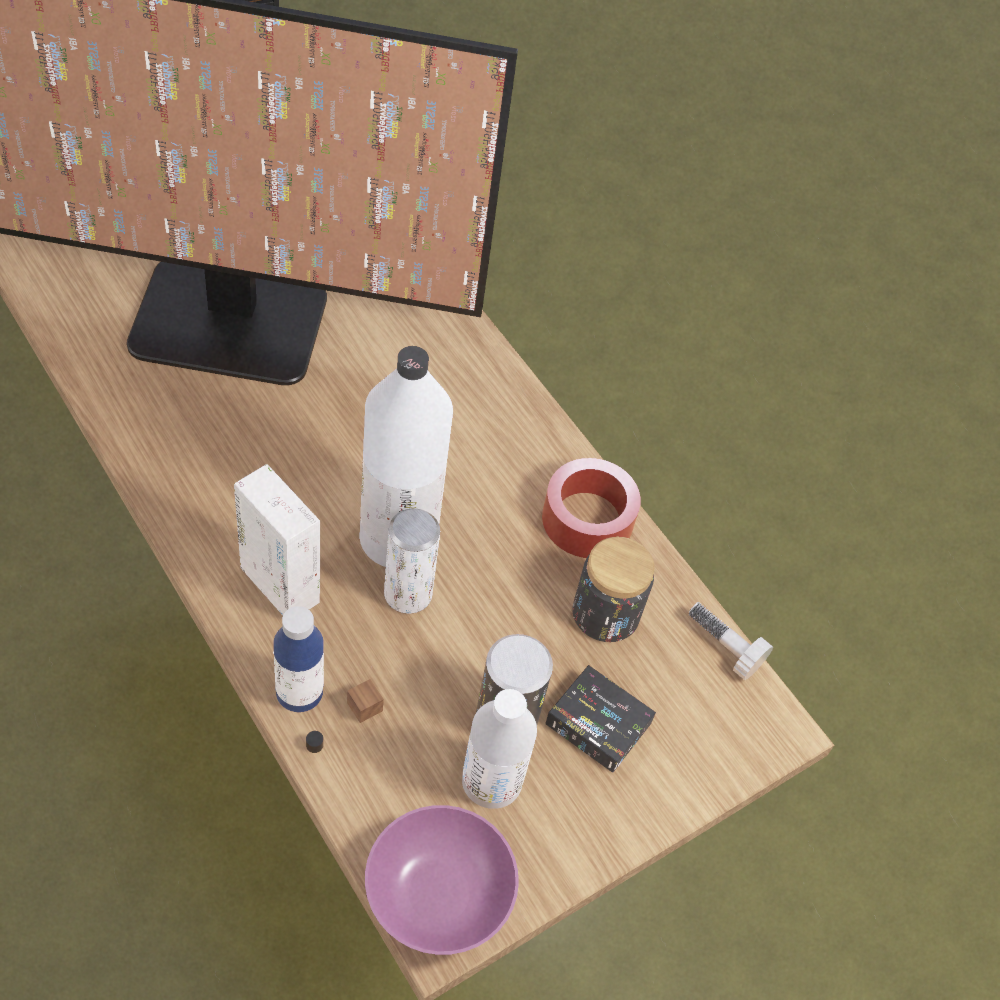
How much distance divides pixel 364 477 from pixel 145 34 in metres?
0.496

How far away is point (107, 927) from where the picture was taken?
2.109 meters

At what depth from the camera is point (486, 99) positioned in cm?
145.3

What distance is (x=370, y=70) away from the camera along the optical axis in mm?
1443

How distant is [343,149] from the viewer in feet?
5.026

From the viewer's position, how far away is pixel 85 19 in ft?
4.729

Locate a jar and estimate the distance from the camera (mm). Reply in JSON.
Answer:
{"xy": [613, 589], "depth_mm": 1499}

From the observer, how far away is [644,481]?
2675 millimetres

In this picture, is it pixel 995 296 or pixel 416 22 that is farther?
pixel 416 22

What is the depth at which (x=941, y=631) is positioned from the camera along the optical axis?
255.4 centimetres

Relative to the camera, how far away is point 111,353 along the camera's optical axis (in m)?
1.744

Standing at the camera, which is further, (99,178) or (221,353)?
(221,353)

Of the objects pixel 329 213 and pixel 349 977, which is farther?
pixel 349 977

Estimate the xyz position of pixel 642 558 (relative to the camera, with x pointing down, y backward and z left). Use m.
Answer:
(0.062, -1.524, -0.150)

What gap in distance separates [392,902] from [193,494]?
1.733ft

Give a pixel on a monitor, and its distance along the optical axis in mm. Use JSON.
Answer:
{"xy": [252, 165], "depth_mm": 1568}

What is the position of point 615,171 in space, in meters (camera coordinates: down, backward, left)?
(-0.716, -3.150, -0.252)

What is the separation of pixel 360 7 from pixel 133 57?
6.681 feet

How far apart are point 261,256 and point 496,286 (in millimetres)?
1275
